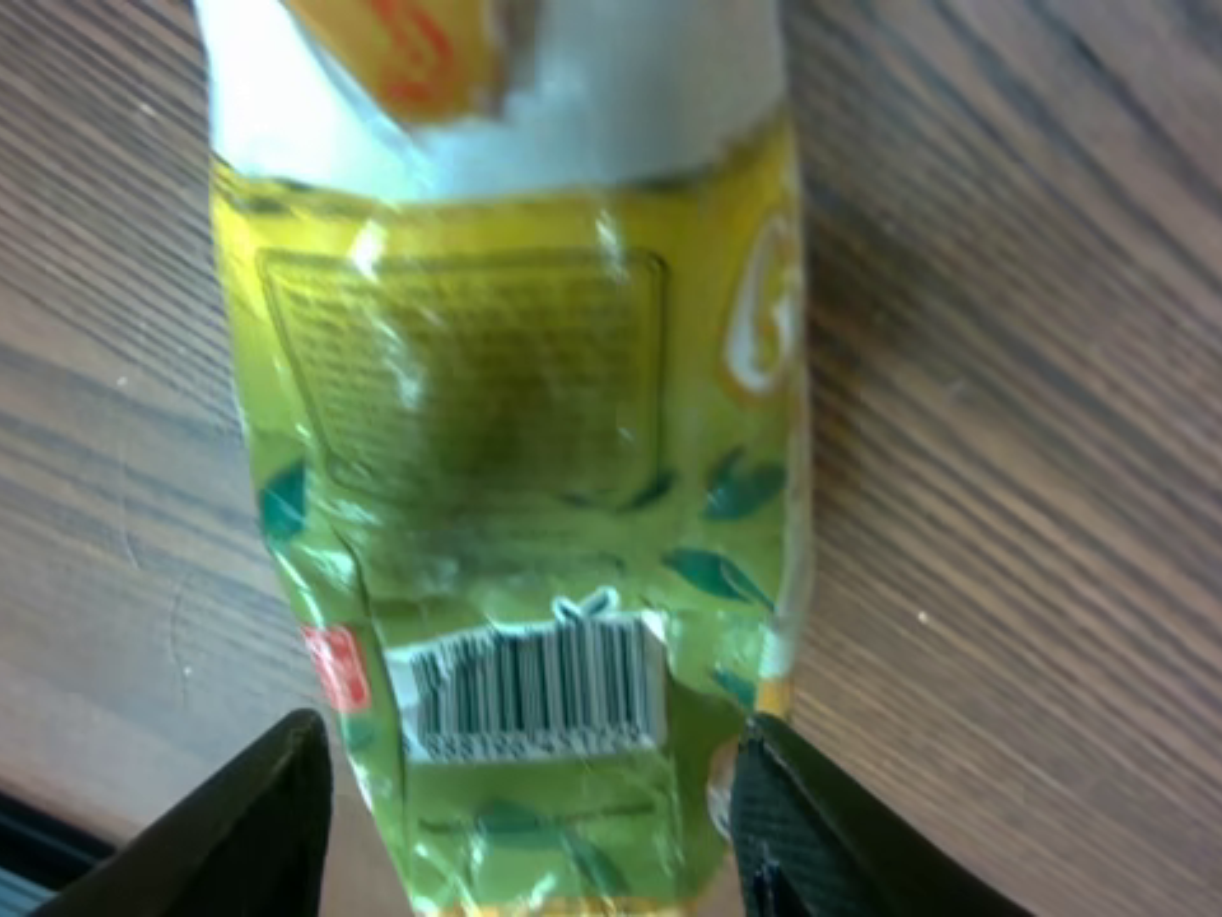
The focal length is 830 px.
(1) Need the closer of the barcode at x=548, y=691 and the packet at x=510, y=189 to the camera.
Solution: The packet sits closer.
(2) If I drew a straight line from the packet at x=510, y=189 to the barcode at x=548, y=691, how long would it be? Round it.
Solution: ~5 cm
